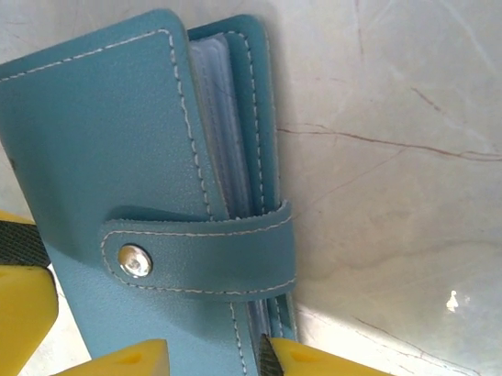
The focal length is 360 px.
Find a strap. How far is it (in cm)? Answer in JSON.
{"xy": [230, 260], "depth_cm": 8.3}
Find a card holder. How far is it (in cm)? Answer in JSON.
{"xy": [127, 165], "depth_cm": 8.3}
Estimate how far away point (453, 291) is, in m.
0.082
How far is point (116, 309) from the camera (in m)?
0.109
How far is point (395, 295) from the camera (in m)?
0.089
